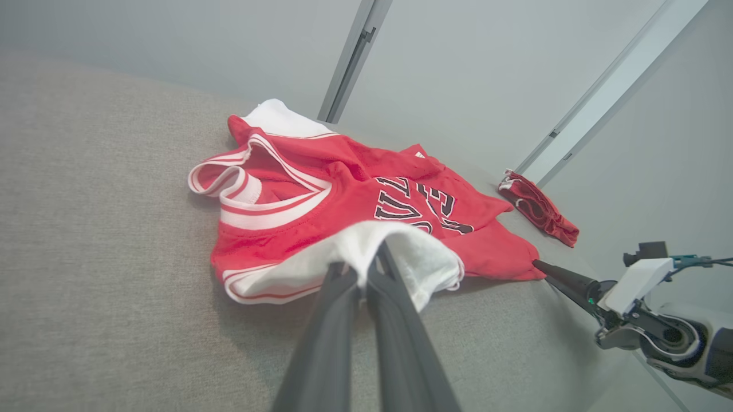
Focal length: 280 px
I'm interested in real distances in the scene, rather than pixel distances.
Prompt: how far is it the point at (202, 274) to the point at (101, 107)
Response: roughly 200 millimetres

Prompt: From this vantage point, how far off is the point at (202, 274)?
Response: roughly 176 millimetres

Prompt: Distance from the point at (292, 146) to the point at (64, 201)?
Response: roughly 168 millimetres

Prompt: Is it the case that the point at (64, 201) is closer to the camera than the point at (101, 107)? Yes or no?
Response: yes

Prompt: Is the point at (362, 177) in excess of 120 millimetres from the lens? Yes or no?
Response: yes

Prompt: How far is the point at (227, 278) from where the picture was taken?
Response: roughly 161 millimetres

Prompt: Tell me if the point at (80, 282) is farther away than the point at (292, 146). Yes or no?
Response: no

